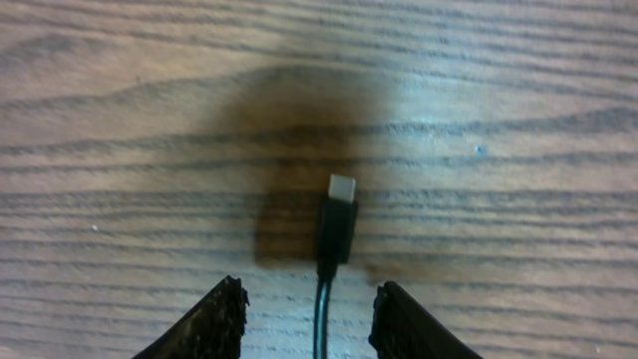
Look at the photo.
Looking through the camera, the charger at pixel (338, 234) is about 104 mm away.
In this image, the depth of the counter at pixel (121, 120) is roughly 109 mm.
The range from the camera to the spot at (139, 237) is 114 mm.
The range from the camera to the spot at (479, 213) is 103 mm.
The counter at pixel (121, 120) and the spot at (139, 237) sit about 41 mm from each other.
